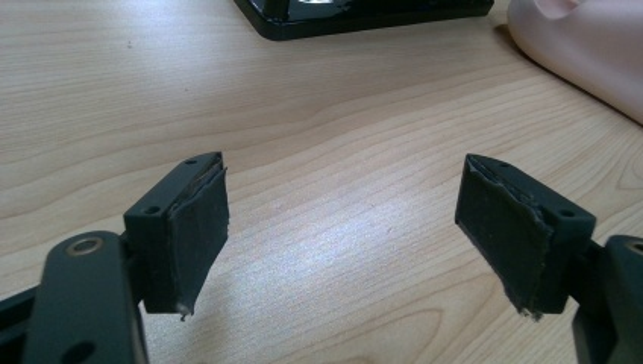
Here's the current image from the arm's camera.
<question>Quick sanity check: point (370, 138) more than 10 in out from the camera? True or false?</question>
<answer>False</answer>
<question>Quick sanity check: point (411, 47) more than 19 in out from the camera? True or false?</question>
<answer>False</answer>
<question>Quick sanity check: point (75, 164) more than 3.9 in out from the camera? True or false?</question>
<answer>True</answer>
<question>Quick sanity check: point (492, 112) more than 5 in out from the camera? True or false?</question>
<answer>True</answer>
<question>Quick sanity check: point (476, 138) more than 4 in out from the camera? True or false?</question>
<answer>True</answer>
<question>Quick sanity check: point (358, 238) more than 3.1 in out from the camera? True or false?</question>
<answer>True</answer>
